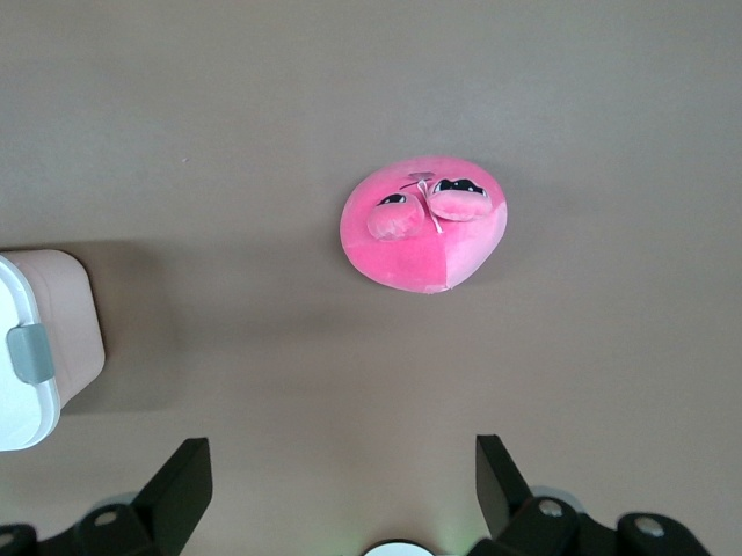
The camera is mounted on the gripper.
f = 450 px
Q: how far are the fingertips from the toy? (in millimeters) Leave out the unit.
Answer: 288
